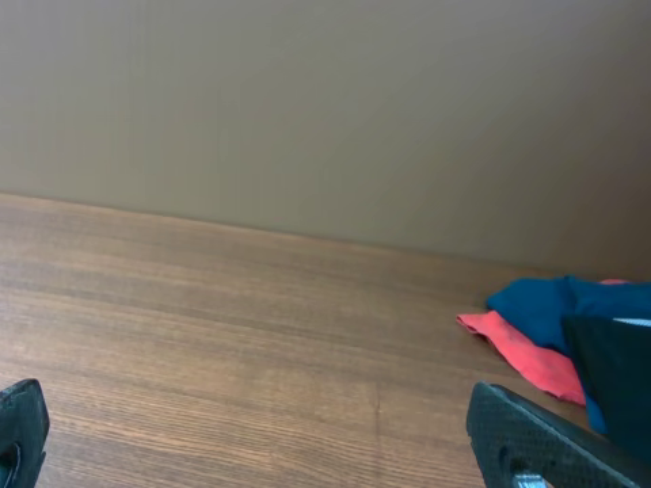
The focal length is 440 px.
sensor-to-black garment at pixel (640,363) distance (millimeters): 347
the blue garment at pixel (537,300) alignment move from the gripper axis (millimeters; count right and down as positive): [273, 167]
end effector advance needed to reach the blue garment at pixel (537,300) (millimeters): 310
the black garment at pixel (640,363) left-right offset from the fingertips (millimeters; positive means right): 296
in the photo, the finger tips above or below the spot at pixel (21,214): below
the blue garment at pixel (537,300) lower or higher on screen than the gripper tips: higher
